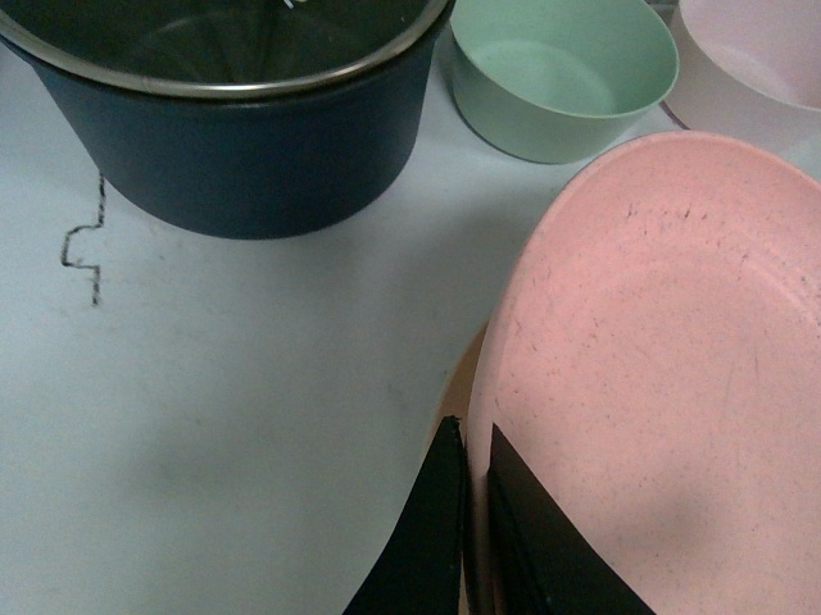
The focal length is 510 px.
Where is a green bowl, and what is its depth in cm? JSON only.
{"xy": [554, 76], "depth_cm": 30.8}
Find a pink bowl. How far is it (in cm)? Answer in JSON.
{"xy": [734, 92], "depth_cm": 27.2}
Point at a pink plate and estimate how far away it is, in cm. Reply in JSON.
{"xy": [648, 372], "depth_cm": 14.8}
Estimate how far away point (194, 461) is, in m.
0.184
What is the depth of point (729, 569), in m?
0.138
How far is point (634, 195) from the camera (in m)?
0.152
